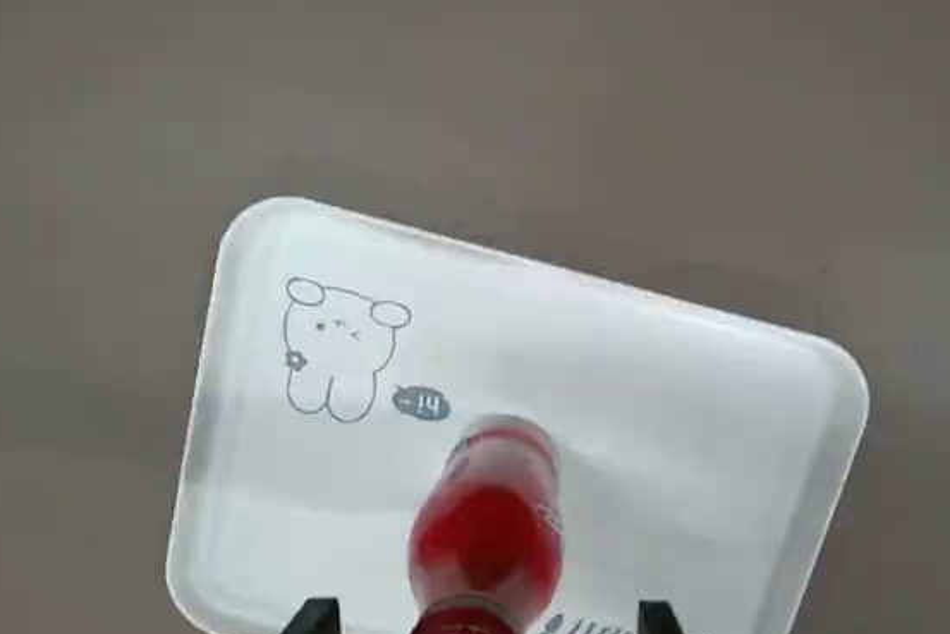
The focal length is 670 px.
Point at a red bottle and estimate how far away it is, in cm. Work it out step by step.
Pixel: (487, 533)
Edges: (409, 575), (553, 589)
Apparent size = sqrt((553 - 409)**2 + (589 - 575)**2) = 145 px
Actual size ~ 4.2 cm
Depth = focal length * actual size / apparent size = 670 * 4.2 / 145 = 19.4 cm
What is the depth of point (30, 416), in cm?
32.9
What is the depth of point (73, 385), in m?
0.326
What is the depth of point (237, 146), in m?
0.304
